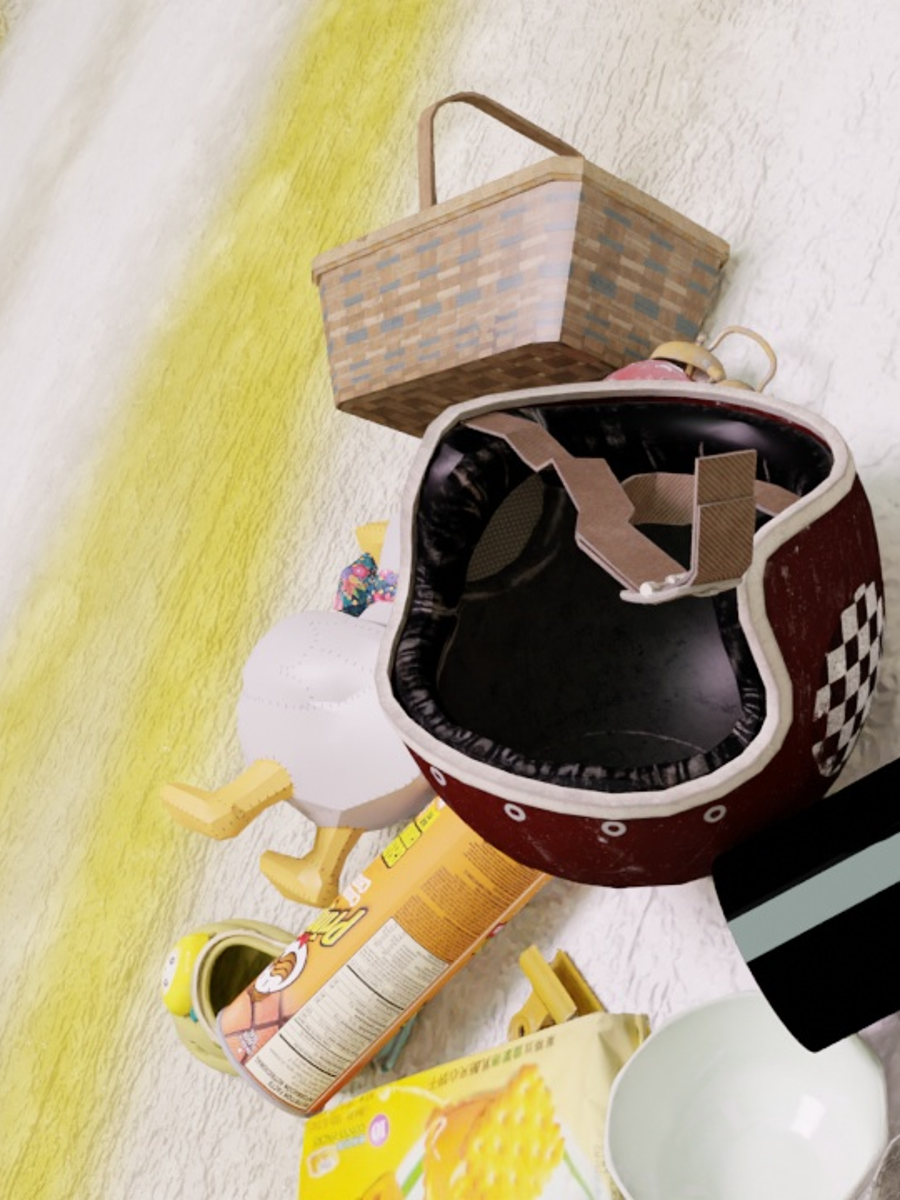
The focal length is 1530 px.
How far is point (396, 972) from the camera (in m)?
0.766
